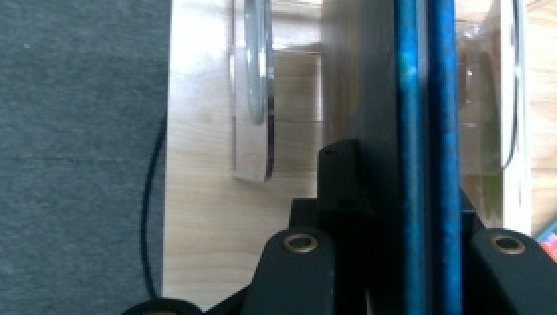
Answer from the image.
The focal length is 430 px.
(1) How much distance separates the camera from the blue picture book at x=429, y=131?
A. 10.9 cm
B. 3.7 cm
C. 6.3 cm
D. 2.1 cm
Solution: C
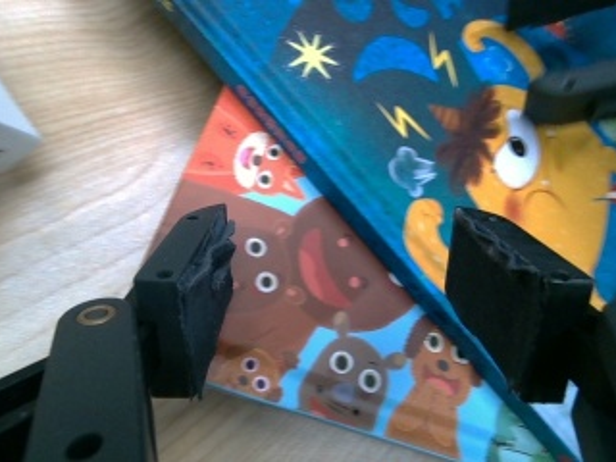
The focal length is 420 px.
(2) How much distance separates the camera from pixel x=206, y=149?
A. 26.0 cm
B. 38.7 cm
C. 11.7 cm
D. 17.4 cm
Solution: C
